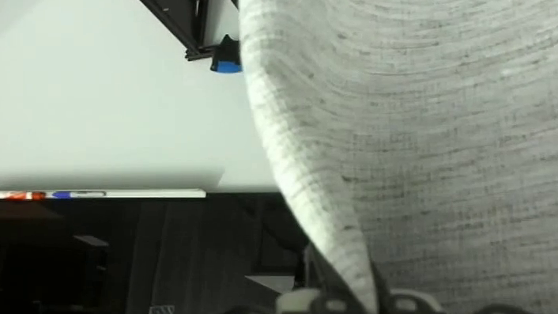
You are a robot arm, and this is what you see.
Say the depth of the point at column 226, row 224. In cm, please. Depth: 126.2cm.
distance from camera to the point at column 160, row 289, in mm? Somewhere near 1240mm.
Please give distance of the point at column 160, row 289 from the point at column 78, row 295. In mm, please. I get 207mm.
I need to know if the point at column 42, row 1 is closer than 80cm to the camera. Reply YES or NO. NO
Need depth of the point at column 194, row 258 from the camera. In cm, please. The point at column 194, row 258 sits about 124.9cm away.
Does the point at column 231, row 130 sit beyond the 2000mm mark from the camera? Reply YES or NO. NO
